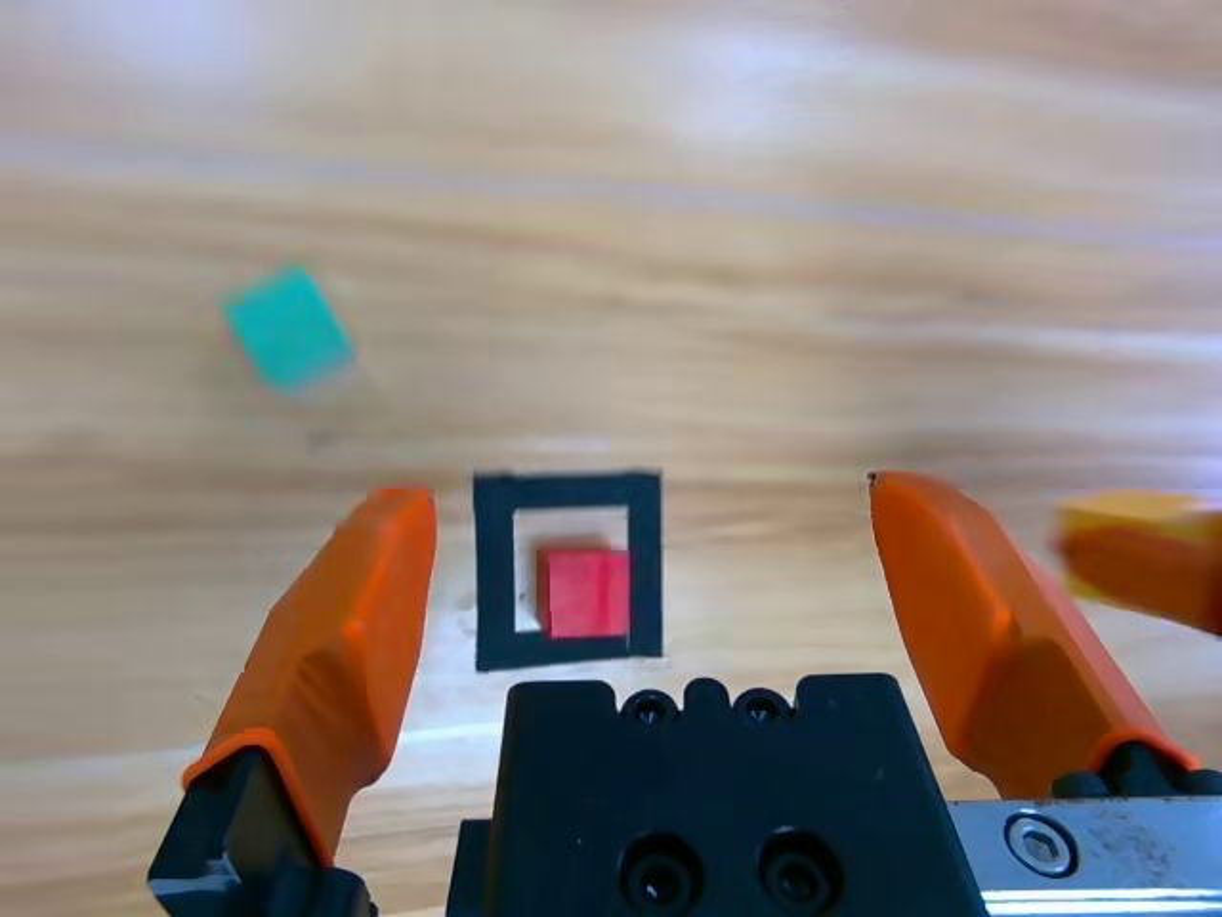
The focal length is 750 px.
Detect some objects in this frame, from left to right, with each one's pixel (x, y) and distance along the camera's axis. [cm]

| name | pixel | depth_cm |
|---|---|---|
| teal cube | [283, 323] | 33.6 |
| black square frame | [497, 497] | 39.5 |
| red cube | [583, 593] | 36.7 |

